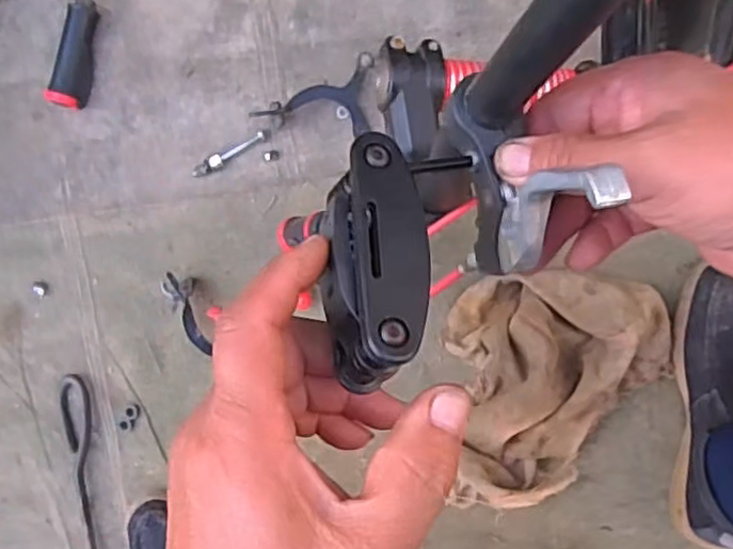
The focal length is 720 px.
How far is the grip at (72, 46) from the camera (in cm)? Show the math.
Endpoints: (92, 0), (64, 107)
Real span ≈ 11.0 cm
Apparent span = √((92 − 64)² + (107 − 0)²) = 111 px
Distance from the camera = focal length × real span ÷ apparent span = 720 × 11.0 ÷ 111 = 71.4 cm
